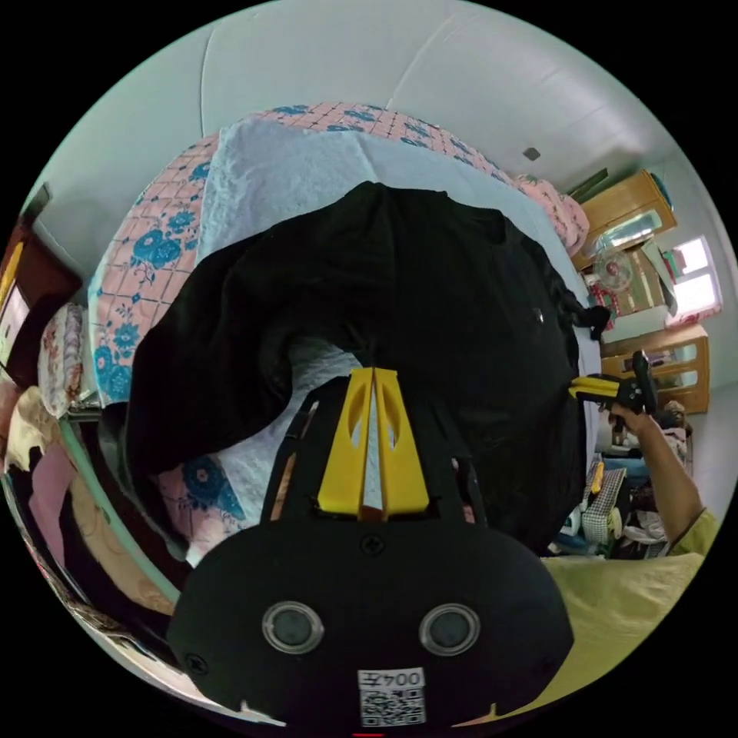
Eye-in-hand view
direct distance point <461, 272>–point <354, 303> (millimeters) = 238
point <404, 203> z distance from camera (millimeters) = 356
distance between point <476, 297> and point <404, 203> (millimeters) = 239
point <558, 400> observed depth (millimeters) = 486
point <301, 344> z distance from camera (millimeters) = 285
